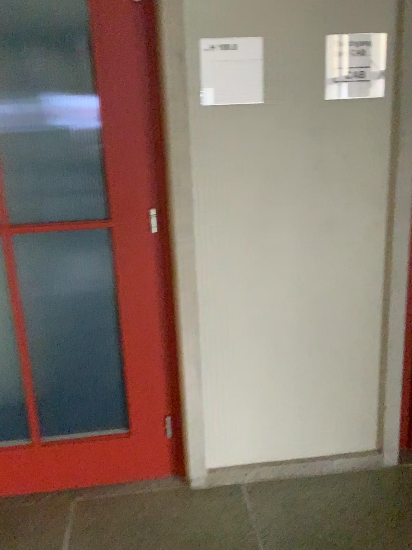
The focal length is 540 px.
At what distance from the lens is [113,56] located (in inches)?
72.3

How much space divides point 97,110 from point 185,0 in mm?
461

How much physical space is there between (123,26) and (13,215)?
0.78 metres

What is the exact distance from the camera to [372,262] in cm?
209

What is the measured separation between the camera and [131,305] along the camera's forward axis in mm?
2079

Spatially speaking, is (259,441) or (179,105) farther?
(259,441)

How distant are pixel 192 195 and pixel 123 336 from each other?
610 millimetres

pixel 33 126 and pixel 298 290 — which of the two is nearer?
pixel 33 126

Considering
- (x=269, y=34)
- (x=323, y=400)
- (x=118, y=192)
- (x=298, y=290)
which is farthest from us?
(x=323, y=400)

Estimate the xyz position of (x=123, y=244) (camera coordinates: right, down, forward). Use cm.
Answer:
(-30, -11, 201)

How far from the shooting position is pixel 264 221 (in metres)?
2.00

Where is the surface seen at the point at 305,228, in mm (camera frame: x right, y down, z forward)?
(370, -171, 2026)

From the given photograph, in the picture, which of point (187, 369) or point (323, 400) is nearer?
point (187, 369)

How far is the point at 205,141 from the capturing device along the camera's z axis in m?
1.90

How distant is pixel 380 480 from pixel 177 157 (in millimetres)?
1526

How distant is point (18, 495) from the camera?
223 centimetres

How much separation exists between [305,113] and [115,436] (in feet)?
4.77

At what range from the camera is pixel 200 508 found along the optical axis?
2.12m

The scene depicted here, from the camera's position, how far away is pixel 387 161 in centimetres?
199

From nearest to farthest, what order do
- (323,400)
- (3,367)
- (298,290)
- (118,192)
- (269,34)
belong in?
(269,34), (118,192), (298,290), (323,400), (3,367)

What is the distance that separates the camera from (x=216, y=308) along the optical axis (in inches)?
81.6

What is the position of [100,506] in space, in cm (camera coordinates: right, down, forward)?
(-42, 91, 216)

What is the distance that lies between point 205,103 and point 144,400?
117 cm
